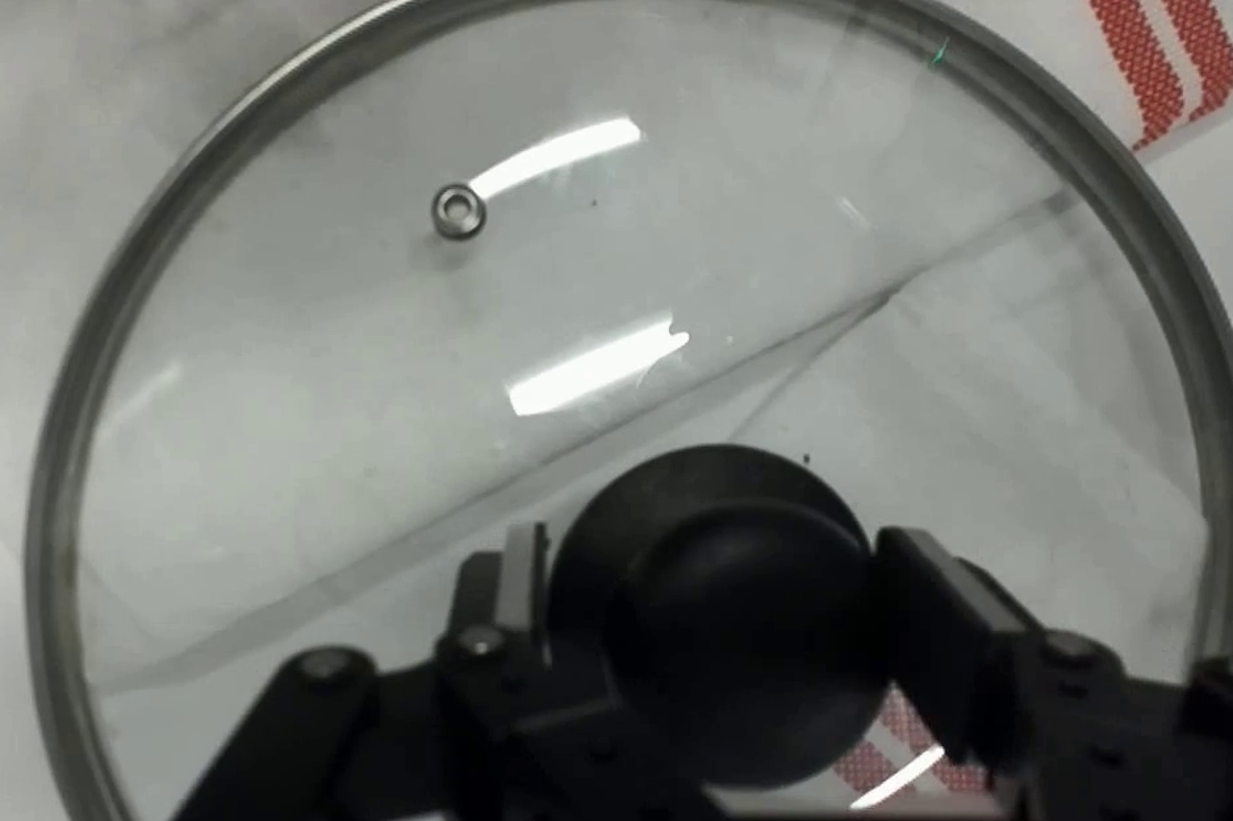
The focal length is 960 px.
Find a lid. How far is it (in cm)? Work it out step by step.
Location: (568, 238)
Edges: (36, 485), (1196, 258)
Size in pixels = sqrt((1196 - 36)**2 + (485 - 258)**2) = 1182 px
Physical size ~ 24.0 cm
Depth = focal length * physical size / size in pixels = 960 * 24.0 / 1182 = 19.5 cm
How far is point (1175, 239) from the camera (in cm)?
19.9
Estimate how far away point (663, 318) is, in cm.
20.5
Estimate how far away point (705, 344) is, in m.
0.21
